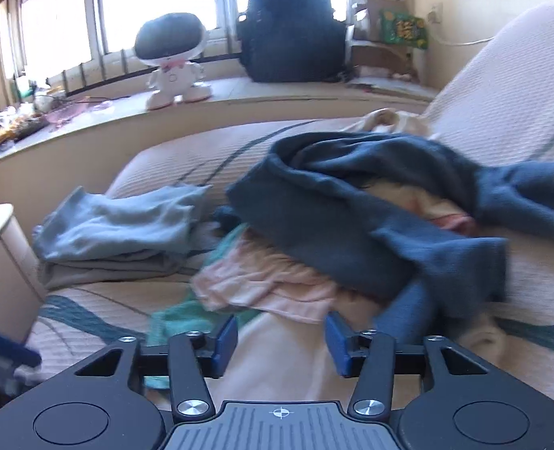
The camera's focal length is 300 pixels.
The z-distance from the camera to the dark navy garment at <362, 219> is 0.255 m.
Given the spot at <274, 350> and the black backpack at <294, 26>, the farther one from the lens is the black backpack at <294, 26>.
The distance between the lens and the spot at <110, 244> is 0.372 m.
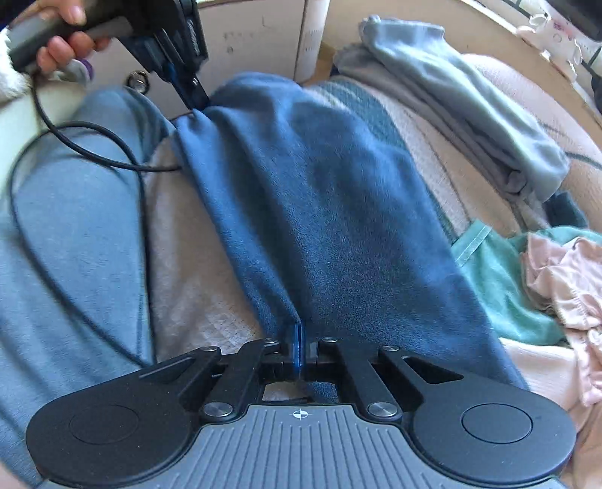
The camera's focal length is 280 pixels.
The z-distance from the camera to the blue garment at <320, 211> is 0.165 m.
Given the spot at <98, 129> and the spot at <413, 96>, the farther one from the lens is the spot at <413, 96>.
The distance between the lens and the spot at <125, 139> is 0.179 m.
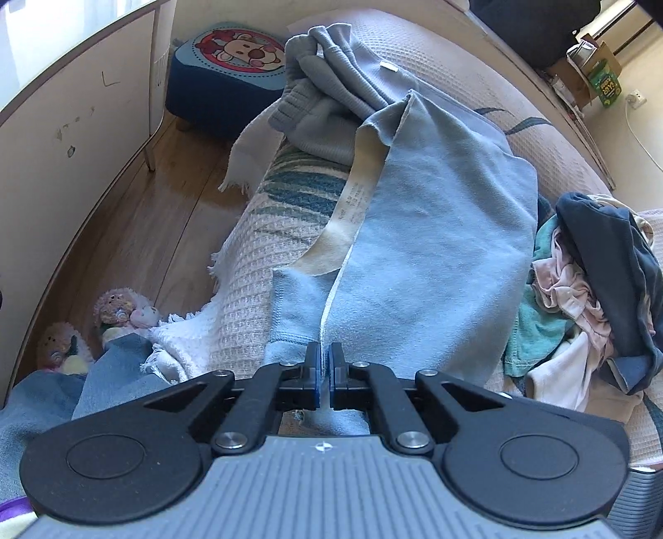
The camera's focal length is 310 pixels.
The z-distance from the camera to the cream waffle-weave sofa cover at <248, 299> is 0.231 m.
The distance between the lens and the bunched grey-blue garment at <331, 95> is 0.245 m.
